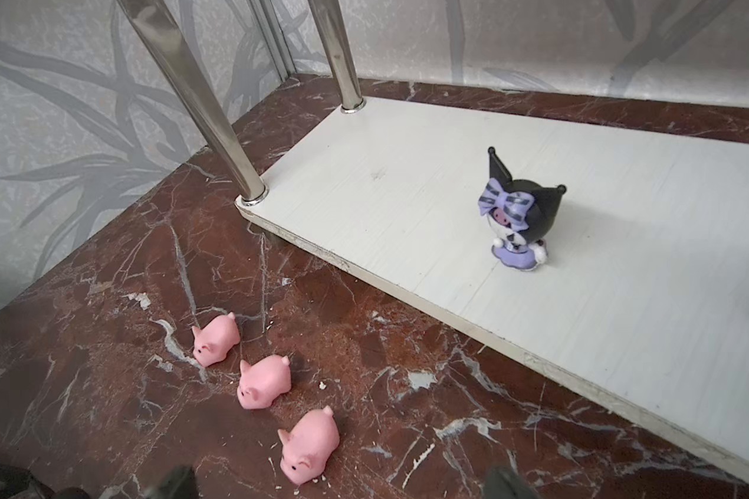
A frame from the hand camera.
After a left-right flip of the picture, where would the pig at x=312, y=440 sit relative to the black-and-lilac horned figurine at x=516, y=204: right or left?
right
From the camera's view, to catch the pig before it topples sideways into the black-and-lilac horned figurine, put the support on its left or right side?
right
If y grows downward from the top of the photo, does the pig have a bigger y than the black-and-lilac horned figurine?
yes
